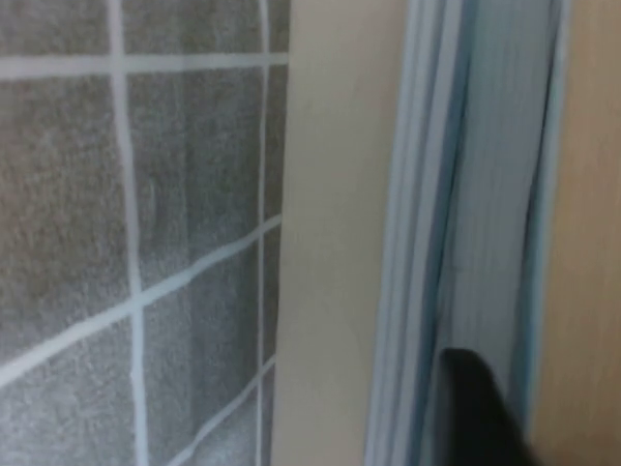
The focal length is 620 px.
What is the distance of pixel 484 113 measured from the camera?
0.374ft

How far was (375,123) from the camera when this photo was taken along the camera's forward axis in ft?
0.44

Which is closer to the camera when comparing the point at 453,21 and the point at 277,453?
the point at 453,21

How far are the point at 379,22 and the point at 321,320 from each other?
69 millimetres

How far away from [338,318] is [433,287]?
0.03 m

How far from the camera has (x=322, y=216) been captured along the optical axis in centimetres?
14.4

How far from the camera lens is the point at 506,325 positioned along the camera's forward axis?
0.12 metres

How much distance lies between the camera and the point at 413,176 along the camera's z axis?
12.2 cm

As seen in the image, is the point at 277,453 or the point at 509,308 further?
the point at 277,453

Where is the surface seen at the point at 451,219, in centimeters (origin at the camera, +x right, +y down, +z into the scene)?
(2.7, -0.3, 12.0)

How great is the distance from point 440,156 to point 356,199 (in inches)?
1.07

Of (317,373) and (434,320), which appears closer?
(434,320)

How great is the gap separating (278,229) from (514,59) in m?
0.07

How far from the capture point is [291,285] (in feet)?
0.50

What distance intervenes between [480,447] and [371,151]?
0.07m

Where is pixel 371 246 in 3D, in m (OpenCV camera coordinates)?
(0.014, 0.003, 0.142)

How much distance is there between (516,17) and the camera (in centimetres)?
10.9

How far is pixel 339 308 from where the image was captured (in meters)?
0.15

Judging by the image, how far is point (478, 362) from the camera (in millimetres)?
104

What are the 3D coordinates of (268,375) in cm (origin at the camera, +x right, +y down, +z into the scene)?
(-1.1, 3.6, 15.8)

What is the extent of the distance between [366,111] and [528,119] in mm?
36
